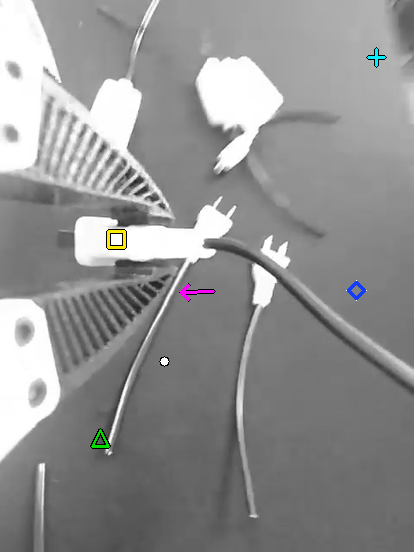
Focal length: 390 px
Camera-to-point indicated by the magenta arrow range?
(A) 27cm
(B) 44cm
(A) 27cm
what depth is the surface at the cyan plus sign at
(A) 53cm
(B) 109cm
(A) 53cm
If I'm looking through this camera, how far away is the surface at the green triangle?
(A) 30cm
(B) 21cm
(B) 21cm
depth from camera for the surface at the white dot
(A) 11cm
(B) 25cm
(B) 25cm
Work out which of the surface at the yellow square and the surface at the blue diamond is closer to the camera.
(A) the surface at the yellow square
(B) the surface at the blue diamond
(A) the surface at the yellow square
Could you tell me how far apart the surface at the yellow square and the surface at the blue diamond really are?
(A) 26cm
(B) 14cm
(A) 26cm
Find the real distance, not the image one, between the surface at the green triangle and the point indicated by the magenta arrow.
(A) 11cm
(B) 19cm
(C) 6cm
(A) 11cm
